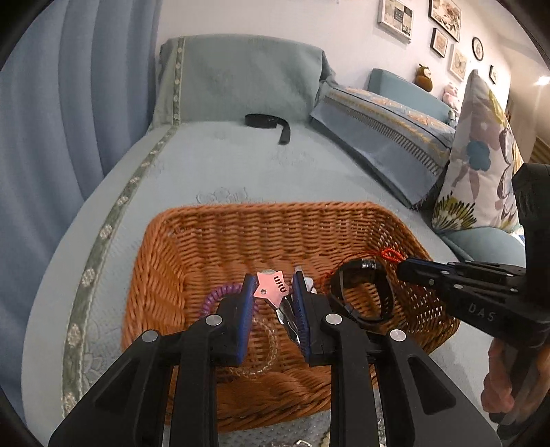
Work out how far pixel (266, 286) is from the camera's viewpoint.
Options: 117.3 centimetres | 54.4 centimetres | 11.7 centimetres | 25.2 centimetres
11.7 centimetres
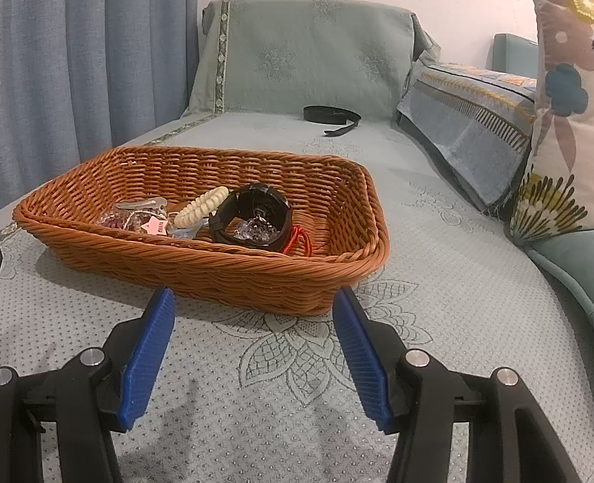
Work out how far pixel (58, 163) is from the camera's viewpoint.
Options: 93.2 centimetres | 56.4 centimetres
56.4 centimetres
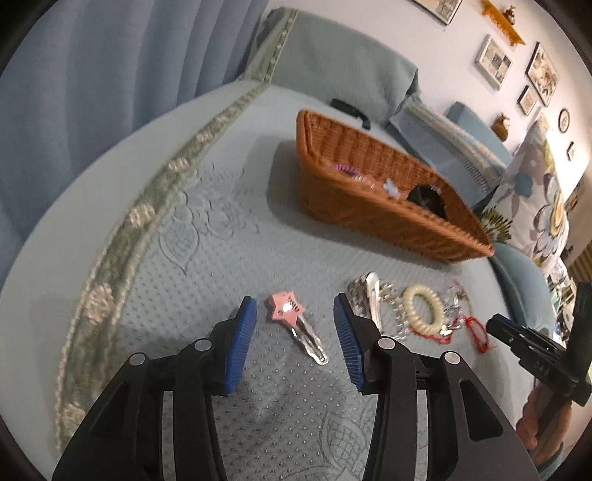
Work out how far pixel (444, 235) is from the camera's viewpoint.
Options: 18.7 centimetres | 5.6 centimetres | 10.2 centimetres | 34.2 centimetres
18.7 centimetres
